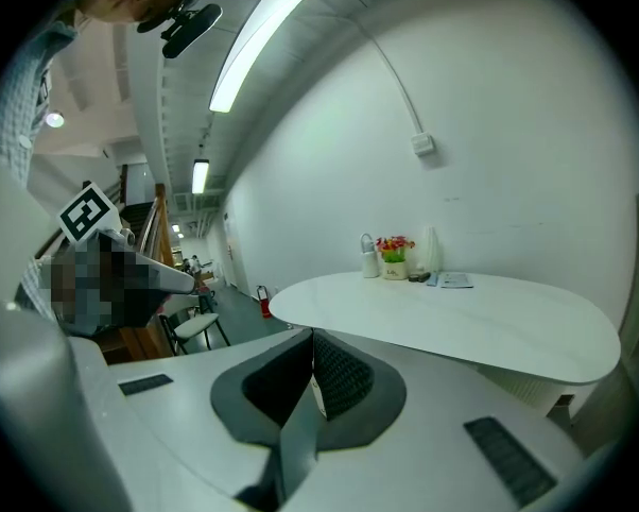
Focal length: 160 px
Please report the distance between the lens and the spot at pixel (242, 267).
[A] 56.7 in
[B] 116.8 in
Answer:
B
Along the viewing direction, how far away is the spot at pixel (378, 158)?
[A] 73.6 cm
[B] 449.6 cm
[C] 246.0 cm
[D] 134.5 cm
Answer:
A
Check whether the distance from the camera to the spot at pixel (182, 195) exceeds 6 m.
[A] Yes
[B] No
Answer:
B
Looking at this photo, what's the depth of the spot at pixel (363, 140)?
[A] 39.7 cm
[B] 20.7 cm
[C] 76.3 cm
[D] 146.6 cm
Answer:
C
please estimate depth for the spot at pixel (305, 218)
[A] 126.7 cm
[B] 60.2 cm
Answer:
A
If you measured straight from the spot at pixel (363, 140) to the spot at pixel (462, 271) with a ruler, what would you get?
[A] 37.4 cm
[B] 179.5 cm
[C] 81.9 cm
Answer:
C
